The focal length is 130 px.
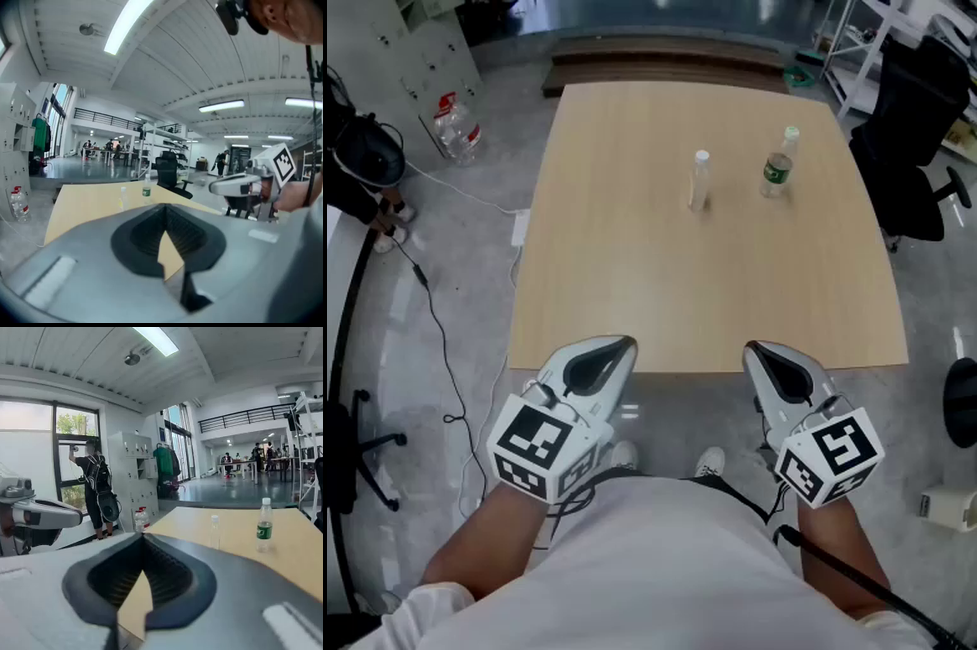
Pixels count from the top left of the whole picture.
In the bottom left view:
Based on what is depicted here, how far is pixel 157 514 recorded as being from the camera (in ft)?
9.461

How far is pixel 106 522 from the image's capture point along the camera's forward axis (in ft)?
6.134

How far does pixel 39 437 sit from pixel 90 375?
136.2 cm

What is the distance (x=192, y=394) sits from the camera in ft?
7.174

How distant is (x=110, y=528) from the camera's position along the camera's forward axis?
193.0 cm

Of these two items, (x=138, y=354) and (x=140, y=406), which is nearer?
(x=138, y=354)

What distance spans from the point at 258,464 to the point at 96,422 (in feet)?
22.114

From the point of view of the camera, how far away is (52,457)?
162.7 cm

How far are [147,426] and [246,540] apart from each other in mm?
3348

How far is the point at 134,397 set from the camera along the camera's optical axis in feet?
8.096

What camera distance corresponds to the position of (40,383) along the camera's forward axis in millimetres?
1001

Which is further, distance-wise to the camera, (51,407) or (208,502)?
(208,502)

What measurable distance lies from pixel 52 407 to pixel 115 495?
1.972 metres

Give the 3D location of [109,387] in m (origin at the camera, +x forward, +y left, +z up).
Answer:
(1.869, 0.967, 1.967)

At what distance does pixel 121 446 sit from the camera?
78.07 inches

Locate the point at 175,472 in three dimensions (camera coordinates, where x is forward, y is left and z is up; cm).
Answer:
(356.0, -40.6, 44.4)
